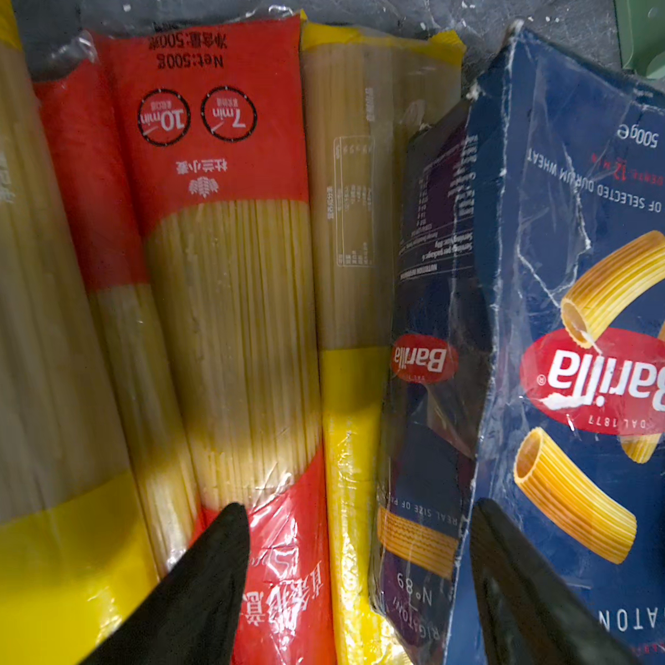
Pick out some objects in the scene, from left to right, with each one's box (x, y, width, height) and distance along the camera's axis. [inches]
1. red spaghetti package: [34, 60, 166, 514]; 5.1 in
2. red spaghetti package: [100, 18, 235, 647]; 5.7 in
3. yellow spaghetti package: [301, 23, 163, 642]; 6.5 in

